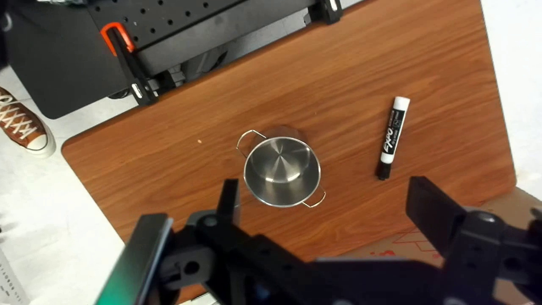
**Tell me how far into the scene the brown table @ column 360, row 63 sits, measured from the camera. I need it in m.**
0.416 m.

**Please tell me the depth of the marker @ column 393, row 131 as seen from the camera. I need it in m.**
0.438 m.

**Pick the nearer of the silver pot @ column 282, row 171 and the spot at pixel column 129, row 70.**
The spot at pixel column 129, row 70.

